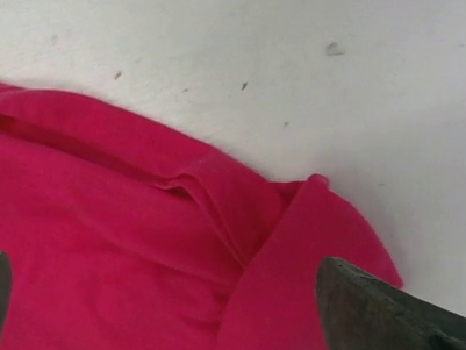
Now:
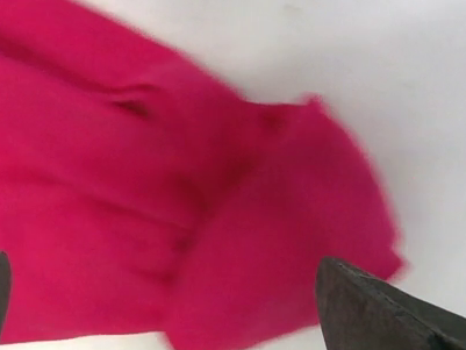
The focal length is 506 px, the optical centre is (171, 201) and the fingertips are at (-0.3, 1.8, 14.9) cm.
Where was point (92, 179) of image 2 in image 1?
[150, 248]
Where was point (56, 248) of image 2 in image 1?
[123, 302]
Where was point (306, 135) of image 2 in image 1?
[312, 202]
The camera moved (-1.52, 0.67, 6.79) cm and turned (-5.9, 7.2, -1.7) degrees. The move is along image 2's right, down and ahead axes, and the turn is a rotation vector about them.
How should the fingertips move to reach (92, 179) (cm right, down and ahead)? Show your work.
In image 1: (150, 248)
Lens distortion: small
Without the rotation = (150, 248) rotated by (5.9, -7.2, 1.7) degrees = (85, 194)
Shift in y = 194 − 179 = 15 px
Pixels from centre = 194 − 201 = -7 px
Depth = (focal length × move down − pixels from centre × move ahead) ÷ shift = (506 × 0.67 − (-7) × 6.79) ÷ 15 = (339.02 − (-47.53)) ÷ 15 = 386.55 ÷ 15 = 25.8 cm
Right of the camera = (x − centre x) × depth ÷ focal length = (92 − 171) × 25.8 ÷ 506 = -4.0 cm
Down from the camera = (y − centre y) × depth ÷ focal length = (179 − 201) × 25.8 ÷ 506 = -1.1 cm
Offset = (right, down, depth) − fingertips = (-4.0, -1.1, 25.8) − (-0.3, 1.8, 14.9) = (-3.7, -2.9, 10.9) cm
Is that point where the fingertips would close? no
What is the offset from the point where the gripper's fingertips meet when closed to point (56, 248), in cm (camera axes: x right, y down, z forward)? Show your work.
In image 1: (123, 302)
Lens distortion: small
Without the rotation = (123, 302) rotated by (5.9, -7.2, 1.7) degrees = (57, 248)
Shift in x = 57 − 56 = 1 px, too small to triangulate
Depth by eye ≈ 25.4 cm
Right of the camera = (x − centre x) × depth ÷ focal length = (56 − 171) × 25.4 ÷ 506 = -5.8 cm
Down from the camera = (y − centre y) × depth ÷ focal length = (248 − 201) × 25.4 ÷ 506 = 2.4 cm
Offset = (right, down, depth) − fingertips = (-5.8, 2.4, 25.4) − (-0.3, 1.8, 14.9) = (-5.5, 0.6, 10.5) cm
Is that point where the fingertips would close? no
